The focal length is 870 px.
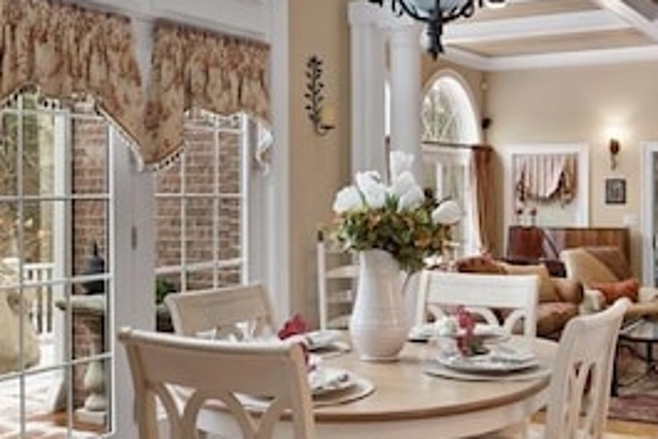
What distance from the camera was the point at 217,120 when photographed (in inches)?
178

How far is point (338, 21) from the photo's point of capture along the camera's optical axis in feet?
17.3

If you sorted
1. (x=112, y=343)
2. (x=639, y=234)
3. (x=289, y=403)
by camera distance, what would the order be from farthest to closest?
(x=639, y=234)
(x=112, y=343)
(x=289, y=403)

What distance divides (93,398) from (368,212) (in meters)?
1.90

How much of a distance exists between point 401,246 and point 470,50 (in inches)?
282

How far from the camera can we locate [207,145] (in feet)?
14.8

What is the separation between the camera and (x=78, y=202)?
12.8 feet

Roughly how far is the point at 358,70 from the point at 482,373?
10.2 feet

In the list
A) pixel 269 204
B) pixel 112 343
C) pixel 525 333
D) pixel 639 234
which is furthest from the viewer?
pixel 639 234

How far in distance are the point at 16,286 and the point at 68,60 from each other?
906 millimetres

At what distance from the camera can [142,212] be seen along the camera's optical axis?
13.4 ft

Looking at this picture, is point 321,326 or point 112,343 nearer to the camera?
point 112,343

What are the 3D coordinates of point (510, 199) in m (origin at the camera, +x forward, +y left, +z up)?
(10.21, -2.17, 0.24)

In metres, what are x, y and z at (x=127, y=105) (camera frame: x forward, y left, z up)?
(3.85, 0.83, 0.49)

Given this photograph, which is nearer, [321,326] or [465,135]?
[321,326]

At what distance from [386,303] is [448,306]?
931 millimetres

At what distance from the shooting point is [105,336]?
4.01m

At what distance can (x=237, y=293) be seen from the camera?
3230 mm

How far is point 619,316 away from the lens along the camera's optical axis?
2.42 metres

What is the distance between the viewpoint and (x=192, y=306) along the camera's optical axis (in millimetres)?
3039

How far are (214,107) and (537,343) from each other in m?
2.09

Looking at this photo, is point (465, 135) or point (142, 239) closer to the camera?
point (142, 239)

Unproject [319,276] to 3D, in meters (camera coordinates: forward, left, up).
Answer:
(5.02, 0.04, -0.32)
